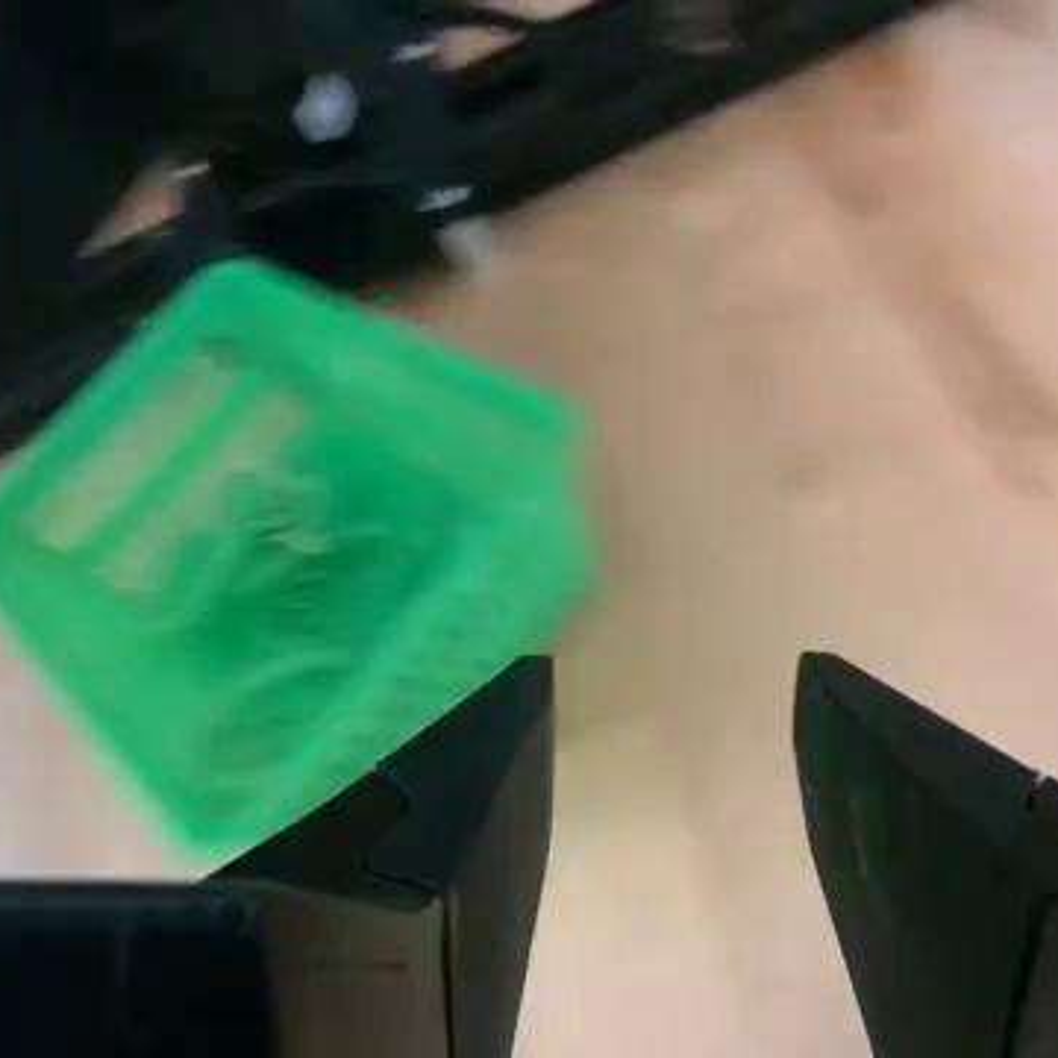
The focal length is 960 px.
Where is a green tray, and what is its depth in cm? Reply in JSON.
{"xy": [274, 545], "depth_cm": 26.0}
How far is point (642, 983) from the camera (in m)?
0.185
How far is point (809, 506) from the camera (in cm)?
22.8
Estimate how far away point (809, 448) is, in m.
0.236
